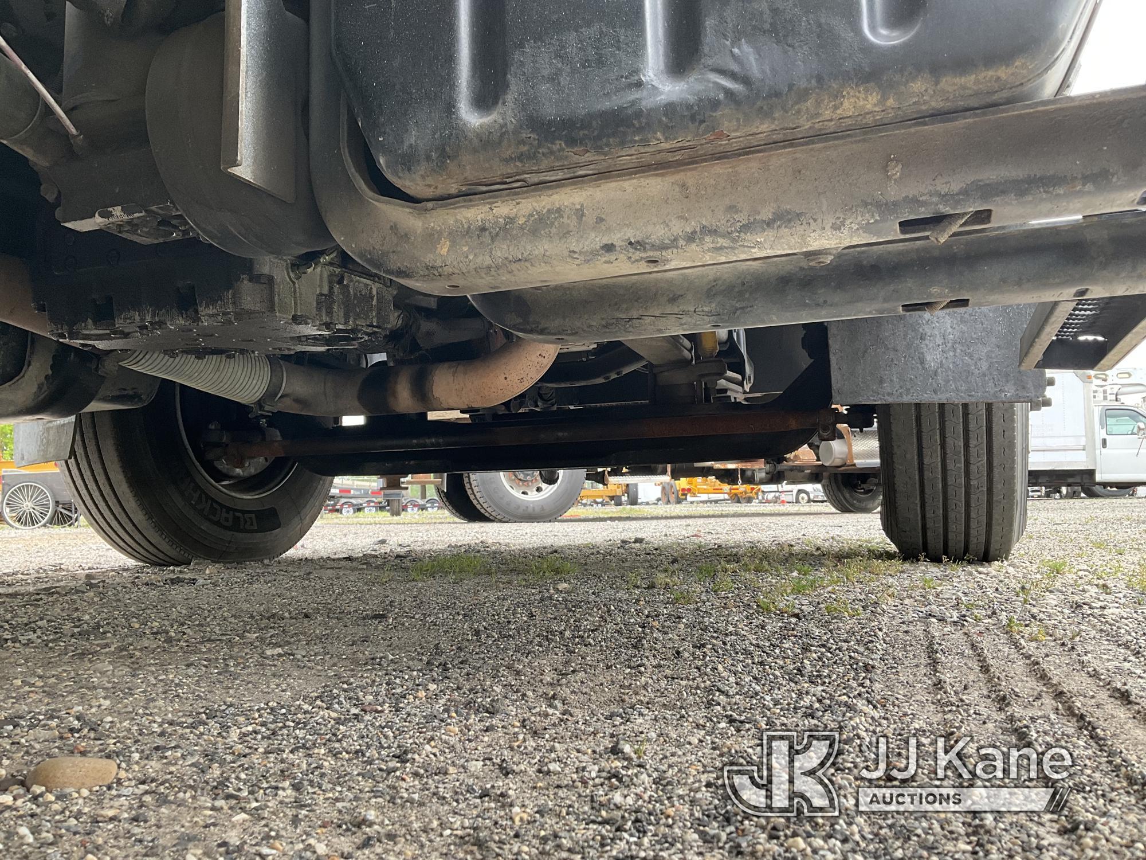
sensor-to-small rock located at 72,773 distance (cm) = 47.2
sensor-to-spot at pixel 810,172 distance (cm) = 47.2
sensor-to-spot at pixel 632,136 distance (cm) = 46.2
sensor-to-spot at pixel 253,94 distance (cm) = 49.3
sensor-to-spot at pixel 497,208 distance (cm) = 49.9
the spot at pixel 253,94 distance from the small rock located at 72,773 (cm) = 33.2
measured distance the spot at pixel 810,172 to the spot at pixel 497,208 (cm) = 15.0
